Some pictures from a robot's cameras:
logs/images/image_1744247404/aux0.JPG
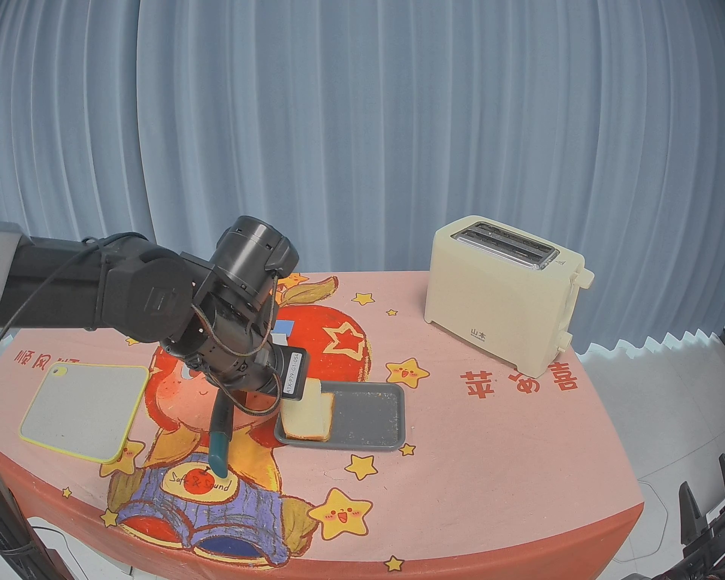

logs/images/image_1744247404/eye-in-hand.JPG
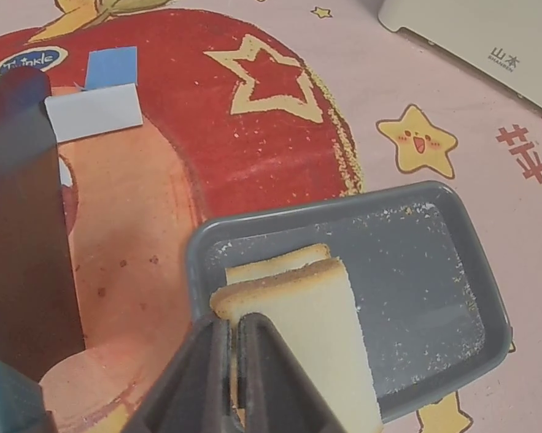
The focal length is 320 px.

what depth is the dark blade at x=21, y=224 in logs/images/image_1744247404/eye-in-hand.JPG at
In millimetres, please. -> 107mm
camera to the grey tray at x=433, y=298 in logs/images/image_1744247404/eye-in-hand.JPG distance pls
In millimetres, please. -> 165mm
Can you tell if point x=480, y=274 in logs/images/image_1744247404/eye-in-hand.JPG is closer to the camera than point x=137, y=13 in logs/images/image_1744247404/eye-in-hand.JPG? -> yes
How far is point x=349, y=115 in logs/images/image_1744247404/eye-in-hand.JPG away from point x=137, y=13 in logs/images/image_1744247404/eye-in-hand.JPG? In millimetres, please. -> 198mm
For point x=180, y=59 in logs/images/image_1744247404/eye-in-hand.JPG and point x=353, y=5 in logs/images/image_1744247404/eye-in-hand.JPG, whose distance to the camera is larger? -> point x=353, y=5 in logs/images/image_1744247404/eye-in-hand.JPG
